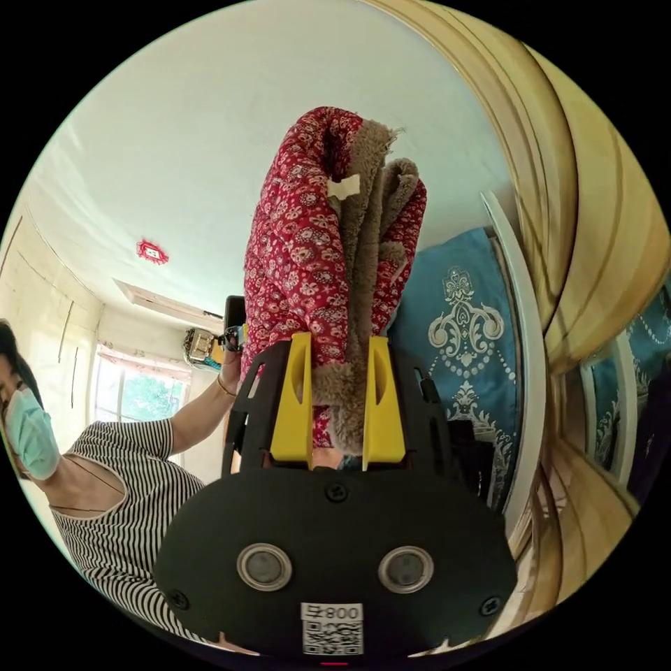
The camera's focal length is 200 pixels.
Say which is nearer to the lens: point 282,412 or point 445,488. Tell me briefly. Should be point 445,488.
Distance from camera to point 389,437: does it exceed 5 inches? no
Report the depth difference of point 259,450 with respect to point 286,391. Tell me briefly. Estimated -0.8 inches.
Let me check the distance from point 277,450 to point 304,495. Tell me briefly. Around 0.9 inches.
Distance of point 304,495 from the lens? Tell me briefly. About 1.7 inches.
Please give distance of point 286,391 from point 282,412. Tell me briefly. Close to 0.4 inches.
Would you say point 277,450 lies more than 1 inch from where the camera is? yes
